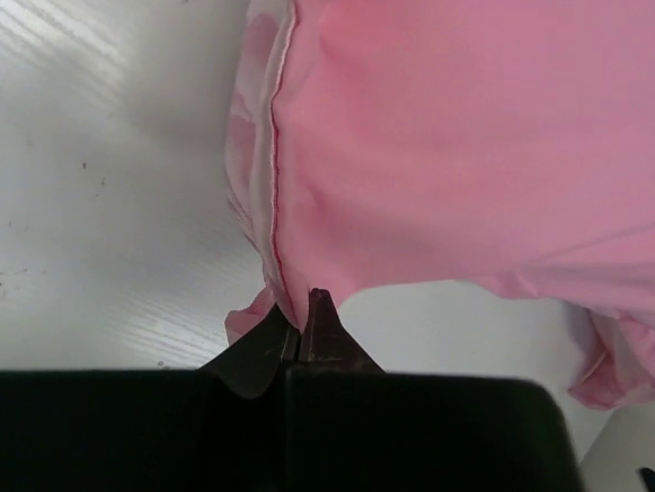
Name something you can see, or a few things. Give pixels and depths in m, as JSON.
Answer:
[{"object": "pink cloth", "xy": [469, 142], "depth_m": 0.235}]

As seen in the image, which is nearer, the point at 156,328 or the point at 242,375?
the point at 242,375

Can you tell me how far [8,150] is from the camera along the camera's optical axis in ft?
0.653

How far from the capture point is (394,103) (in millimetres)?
221

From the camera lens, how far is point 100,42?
0.203m

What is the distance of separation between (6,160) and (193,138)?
0.087 metres

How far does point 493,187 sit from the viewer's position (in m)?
0.241

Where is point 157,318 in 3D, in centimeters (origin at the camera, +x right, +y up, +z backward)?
(-10.1, -4.3, -26.2)

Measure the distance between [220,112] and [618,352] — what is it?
537 mm

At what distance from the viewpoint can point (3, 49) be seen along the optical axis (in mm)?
187

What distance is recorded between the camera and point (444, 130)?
231mm

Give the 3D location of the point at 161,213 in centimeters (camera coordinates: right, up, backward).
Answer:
(-9.2, 1.8, -24.3)

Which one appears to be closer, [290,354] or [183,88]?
[290,354]

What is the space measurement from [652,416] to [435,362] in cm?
57.3

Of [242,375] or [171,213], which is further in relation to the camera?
[171,213]

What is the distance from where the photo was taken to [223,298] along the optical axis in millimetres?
280

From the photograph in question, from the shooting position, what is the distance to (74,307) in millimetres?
236

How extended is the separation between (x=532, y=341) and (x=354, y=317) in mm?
261
